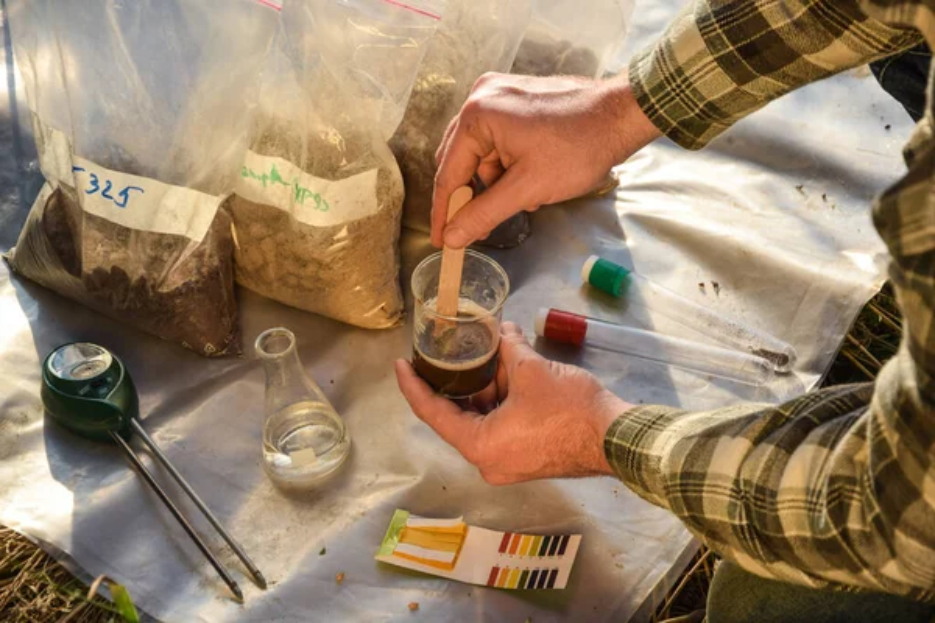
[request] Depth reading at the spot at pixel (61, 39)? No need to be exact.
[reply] 81cm
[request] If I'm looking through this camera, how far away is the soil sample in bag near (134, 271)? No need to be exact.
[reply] 85cm
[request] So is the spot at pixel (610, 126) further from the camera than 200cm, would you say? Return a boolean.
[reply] False
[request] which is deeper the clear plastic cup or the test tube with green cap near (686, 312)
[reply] The test tube with green cap
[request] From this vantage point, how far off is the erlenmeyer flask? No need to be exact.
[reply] 83cm
